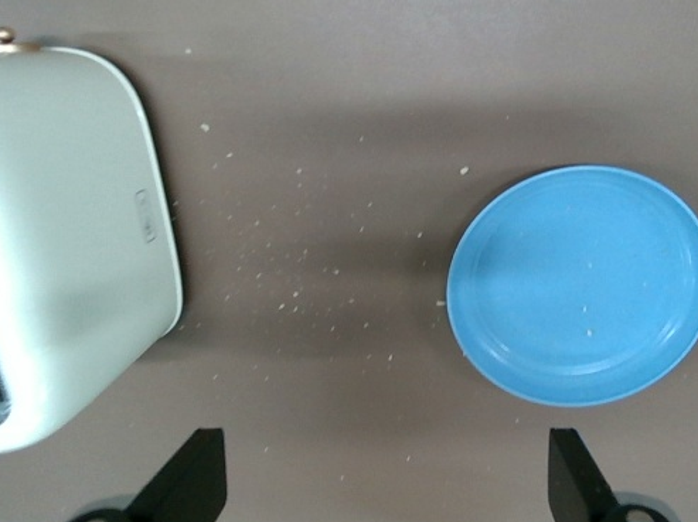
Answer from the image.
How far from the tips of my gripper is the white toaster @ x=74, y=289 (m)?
0.249 metres

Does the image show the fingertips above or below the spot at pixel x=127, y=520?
Above

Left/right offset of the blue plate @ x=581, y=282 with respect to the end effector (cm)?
Right by 13.2 centimetres

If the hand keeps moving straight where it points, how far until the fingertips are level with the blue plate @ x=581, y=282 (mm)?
263 millimetres

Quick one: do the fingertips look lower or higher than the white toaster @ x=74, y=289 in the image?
Lower

